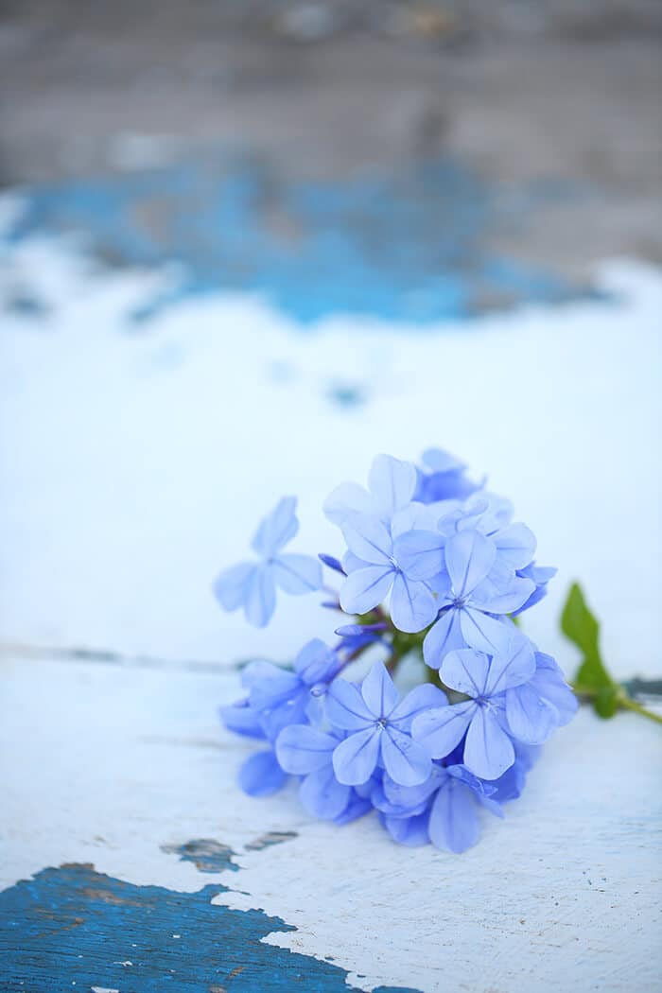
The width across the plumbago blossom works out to 7.3 cm.
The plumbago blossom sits 25.1 cm from the camera.
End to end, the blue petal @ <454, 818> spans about 1.4 cm.
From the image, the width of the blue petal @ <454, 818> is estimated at 0.9 cm.
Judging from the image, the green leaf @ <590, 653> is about 2.9 cm long.
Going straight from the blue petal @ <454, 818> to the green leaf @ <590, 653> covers 5.0 cm.
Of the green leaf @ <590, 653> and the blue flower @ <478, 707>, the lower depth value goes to the blue flower.
